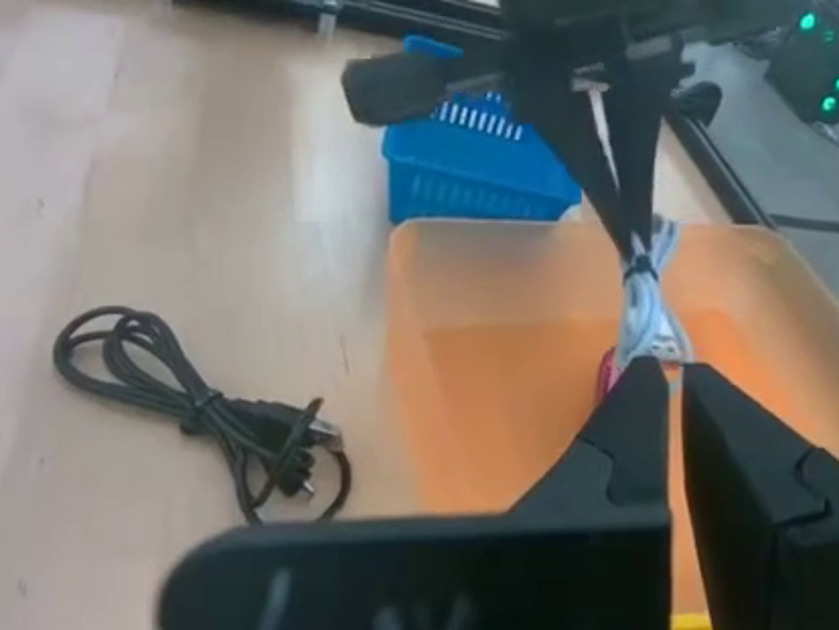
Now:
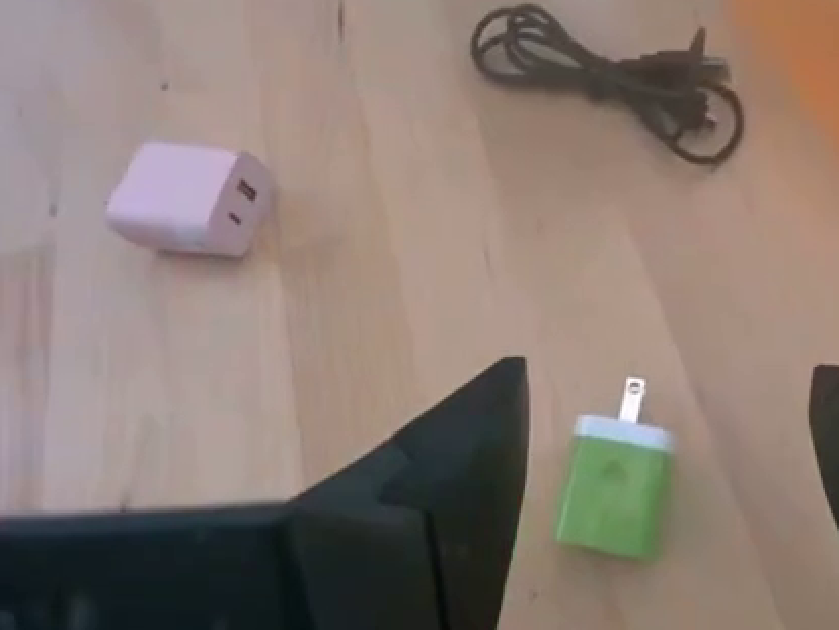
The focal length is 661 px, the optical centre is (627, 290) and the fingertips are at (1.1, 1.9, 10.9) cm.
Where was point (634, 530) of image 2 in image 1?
out of view
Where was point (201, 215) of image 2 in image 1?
out of view
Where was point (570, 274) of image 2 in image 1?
out of view
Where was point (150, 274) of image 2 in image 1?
out of view
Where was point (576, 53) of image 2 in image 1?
[184, 376]
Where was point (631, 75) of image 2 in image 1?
[236, 419]
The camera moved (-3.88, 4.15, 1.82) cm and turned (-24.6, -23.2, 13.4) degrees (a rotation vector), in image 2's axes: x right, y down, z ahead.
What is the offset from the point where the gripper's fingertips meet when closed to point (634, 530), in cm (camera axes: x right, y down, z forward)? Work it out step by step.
Match in image 1: out of view, so can't triangulate
Depth: about 18.3 cm
Right of the camera = (x - centre x) * depth / focal length = (634 - 627) * 18.3 / 661 = 0.2 cm
Down from the camera = (y - centre y) * depth / focal length = (530 - 290) * 18.3 / 661 = 6.6 cm
Offset = (right, down, depth) - fingertips = (0.2, 6.6, 18.3) - (1.1, 1.9, 10.9) = (-0.9, 4.7, 7.4) cm
If I closed now, would that point be between the fingertips? no
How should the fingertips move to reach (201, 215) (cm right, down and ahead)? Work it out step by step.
Match in image 1: out of view, so can't triangulate
Depth: about 24.8 cm
Right of the camera: about -16.2 cm
Down from the camera: about -2.8 cm
Offset = (right, down, depth) - fingertips = (-16.2, -2.8, 24.8) - (1.1, 1.9, 10.9) = (-17.3, -4.7, 13.9) cm
If I closed now, would that point be between the fingertips? no
